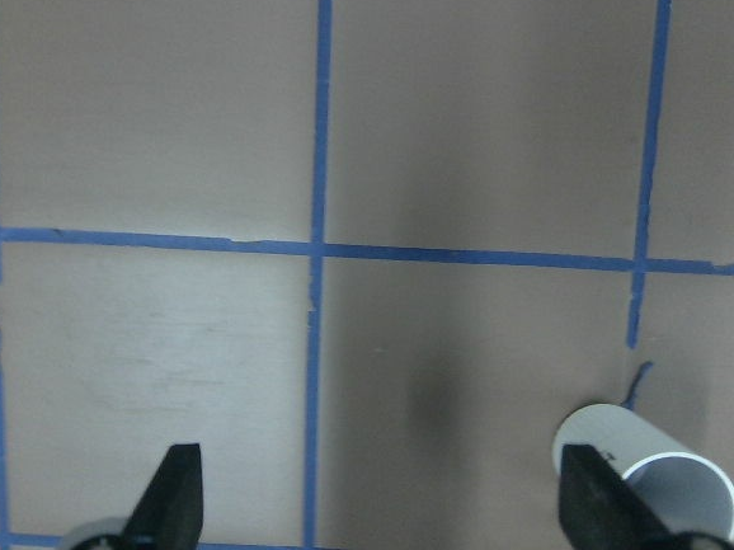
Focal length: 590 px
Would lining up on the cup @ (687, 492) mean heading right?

yes

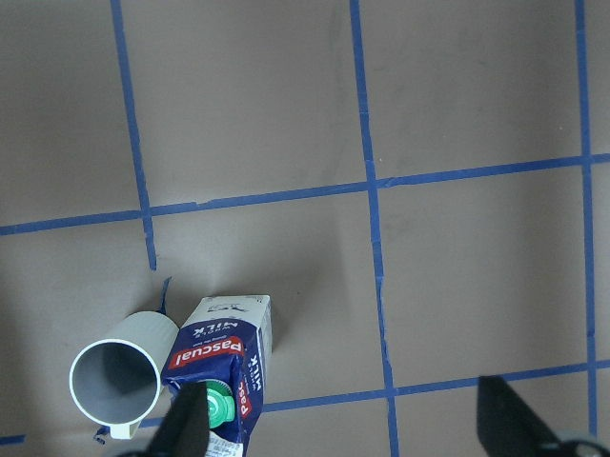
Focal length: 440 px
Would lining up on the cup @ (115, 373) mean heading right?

no

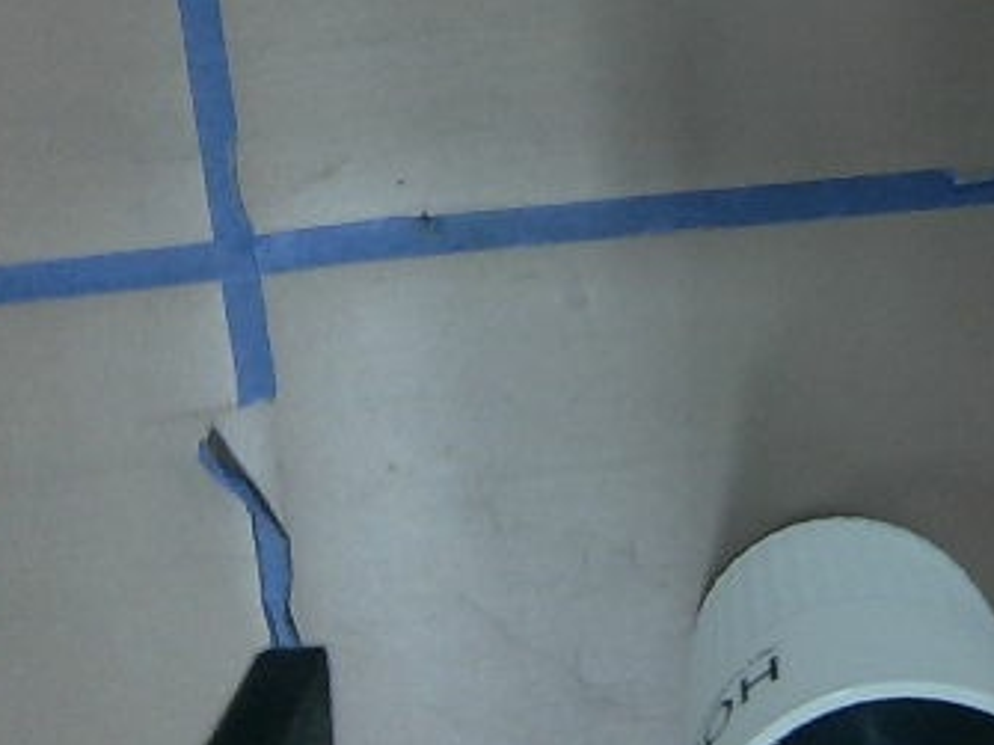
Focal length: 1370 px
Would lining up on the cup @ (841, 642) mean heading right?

yes

